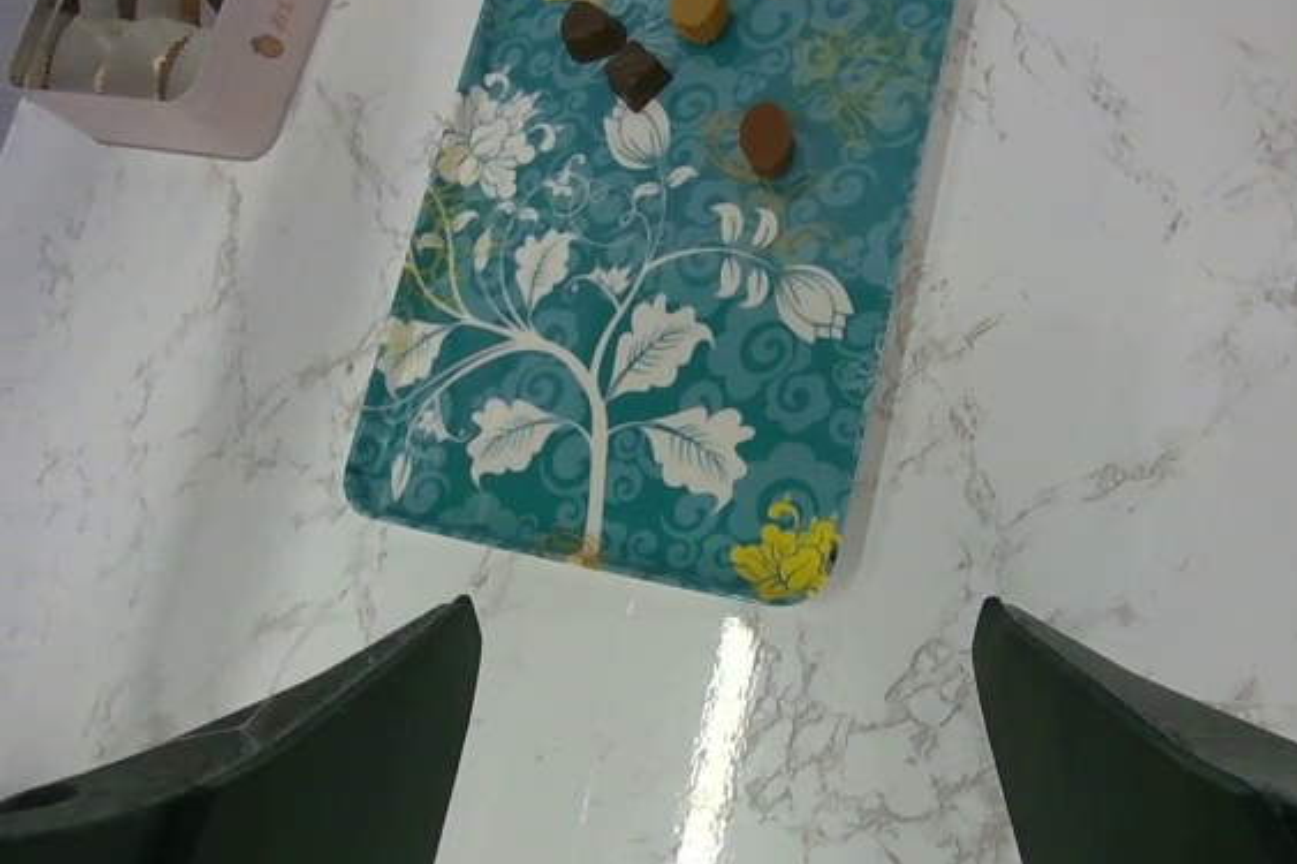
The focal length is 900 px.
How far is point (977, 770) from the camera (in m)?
0.352
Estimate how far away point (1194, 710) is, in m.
0.097
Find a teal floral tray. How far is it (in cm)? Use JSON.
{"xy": [623, 383], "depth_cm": 43.5}
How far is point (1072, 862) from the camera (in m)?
0.108
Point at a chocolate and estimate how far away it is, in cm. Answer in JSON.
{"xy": [590, 35], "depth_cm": 47.0}
